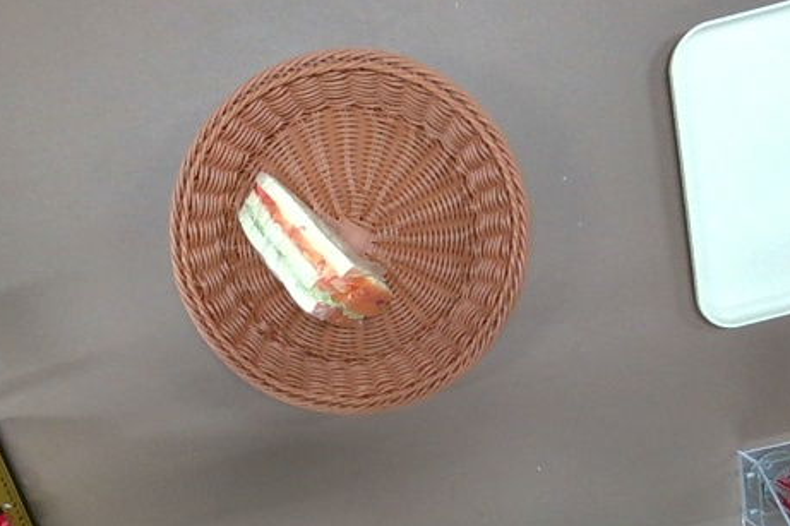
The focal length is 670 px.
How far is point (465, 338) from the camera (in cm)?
57.6
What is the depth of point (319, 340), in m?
0.606
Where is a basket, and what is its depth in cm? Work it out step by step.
Location: (381, 144)
Opposite edges: (350, 50), (350, 412)
Size in the image = 412 - 50 = 362 px
Real size ≈ 29.1 cm
Depth = focal length * real size / size in the image = 670 * 29.1 / 362 = 53.9 cm
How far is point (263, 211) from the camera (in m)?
0.541
